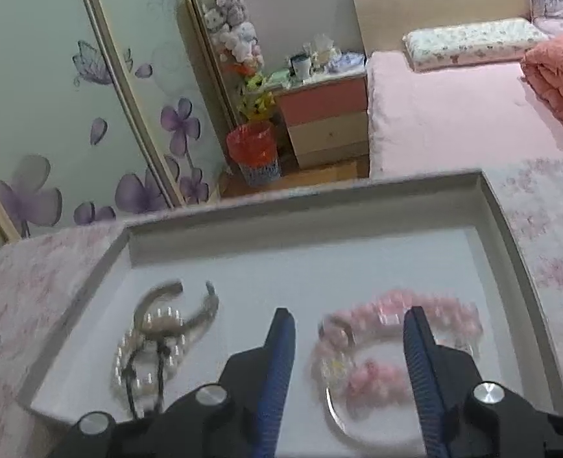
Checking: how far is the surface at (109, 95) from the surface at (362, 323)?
Straight line: 1.50m.
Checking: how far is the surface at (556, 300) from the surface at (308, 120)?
Around 1.87m, point to point.
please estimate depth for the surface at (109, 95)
The surface at (109, 95) sits about 1.40m away.
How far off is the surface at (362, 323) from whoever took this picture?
Around 0.22m.
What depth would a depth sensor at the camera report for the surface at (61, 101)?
Estimated at 1.17m.
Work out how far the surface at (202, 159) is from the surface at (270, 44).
Just about 0.75m.
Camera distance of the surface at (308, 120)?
Around 1.96m.
